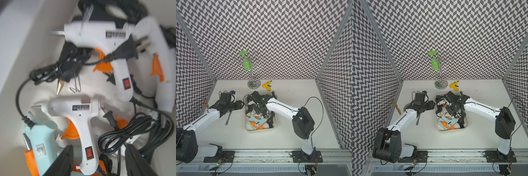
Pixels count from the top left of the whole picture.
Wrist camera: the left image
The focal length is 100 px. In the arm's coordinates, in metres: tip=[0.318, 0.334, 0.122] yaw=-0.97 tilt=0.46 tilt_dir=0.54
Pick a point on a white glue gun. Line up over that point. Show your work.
White glue gun: at (82, 113)
Going straight down, the gripper lands at: (91, 123)
Gap right in the picture ≈ -0.014 m
Gap up in the picture ≈ 0.016 m
Picture right, in the arm's axes = (cos(yaw), sin(yaw)) = (cos(-0.97), sin(-0.97)) = (0.565, -0.825)
Picture up, in the arm's axes = (-sin(yaw), cos(yaw)) = (0.825, 0.565)
Move = gap right * picture right + gap up * picture up = -0.014 * (0.565, -0.825) + 0.016 * (0.825, 0.565) = (0.005, 0.021) m
New position = tip + move = (0.318, 0.334) + (0.005, 0.021) = (0.323, 0.355) m
Distance to move = sqrt(0.005^2 + 0.021^2) = 0.022 m
Already lined up (within 0.02 m)? 0.022 >= 0.02, so no
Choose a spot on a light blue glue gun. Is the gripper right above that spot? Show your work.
Light blue glue gun: at (40, 137)
Going straight down, the gripper lands at: (91, 123)
Gap right in the picture ≈ -0.075 m
Gap up in the picture ≈ -0.013 m
Picture right, in the arm's axes = (cos(yaw), sin(yaw)) = (cos(-0.97), sin(-0.97)) = (0.565, -0.825)
Picture up, in the arm's axes = (-sin(yaw), cos(yaw)) = (0.825, 0.565)
Move = gap right * picture right + gap up * picture up = -0.075 * (0.565, -0.825) + (-0.013) * (0.825, 0.565) = (-0.053, 0.055) m
New position = tip + move = (0.318, 0.334) + (-0.053, 0.055) = (0.265, 0.389) m
Distance to move = sqrt((-0.053)^2 + 0.055^2) = 0.076 m
Lined up (within 0.02 m)? 0.076 >= 0.02, so no
